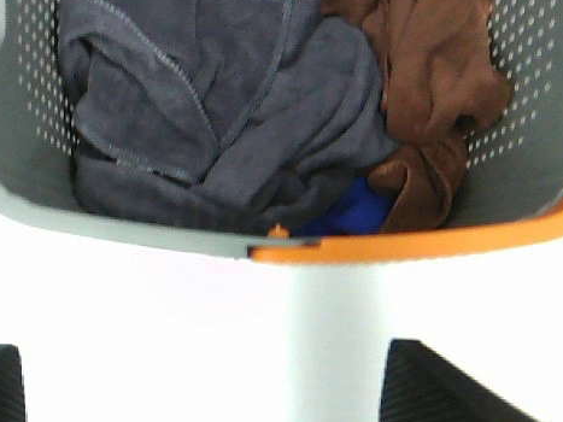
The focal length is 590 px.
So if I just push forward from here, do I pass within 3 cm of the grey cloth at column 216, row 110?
yes

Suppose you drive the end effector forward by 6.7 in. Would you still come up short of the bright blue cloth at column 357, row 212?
yes

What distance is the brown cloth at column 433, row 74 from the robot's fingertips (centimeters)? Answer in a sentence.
Distance from the claw tips to the brown cloth at column 433, row 74 is estimated at 26.7 cm.

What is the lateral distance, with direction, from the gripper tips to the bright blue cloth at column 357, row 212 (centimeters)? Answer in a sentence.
The TCP must translate sideways to align with the bright blue cloth at column 357, row 212, by 9.1 cm to the right.

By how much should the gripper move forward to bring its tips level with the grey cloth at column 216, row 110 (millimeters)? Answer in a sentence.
Moving straight along its axis, the tool tip reaches the level of the grey cloth at column 216, row 110 after 265 mm.

